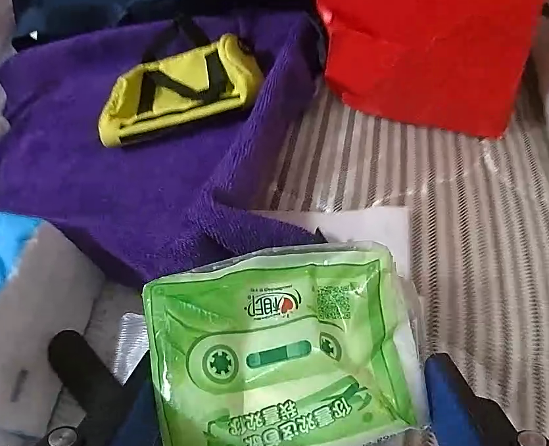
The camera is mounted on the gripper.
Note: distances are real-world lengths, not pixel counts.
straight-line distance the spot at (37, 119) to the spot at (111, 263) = 212 mm
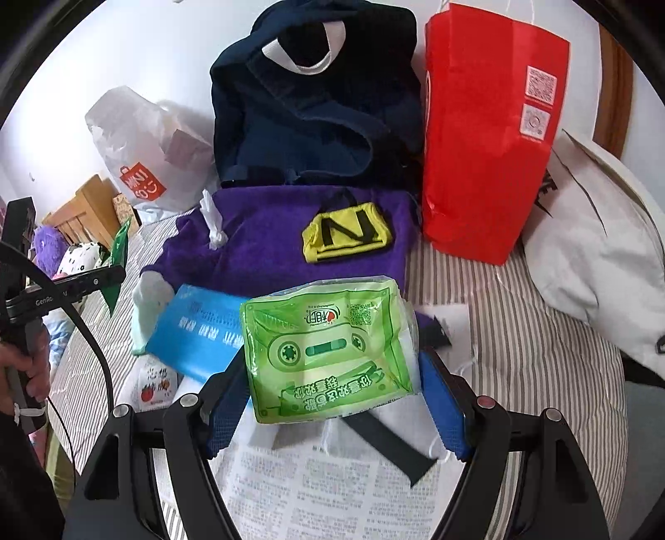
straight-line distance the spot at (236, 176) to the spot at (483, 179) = 354 mm
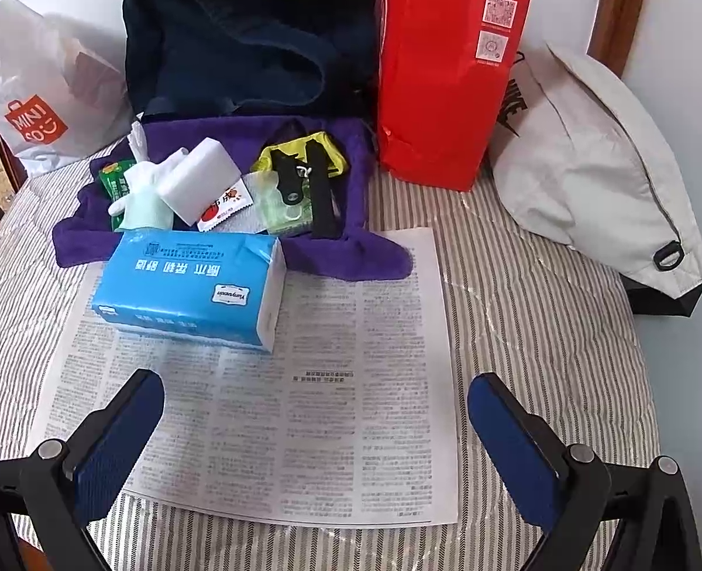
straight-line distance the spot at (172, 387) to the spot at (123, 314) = 74 mm
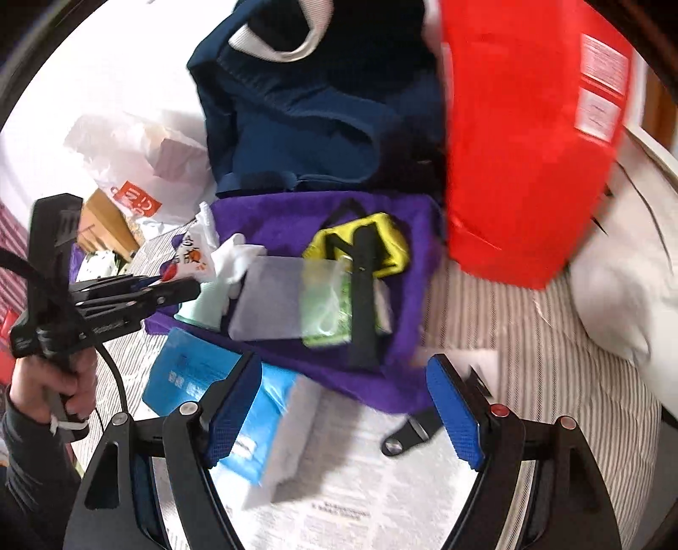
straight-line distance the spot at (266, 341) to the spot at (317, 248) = 103 mm
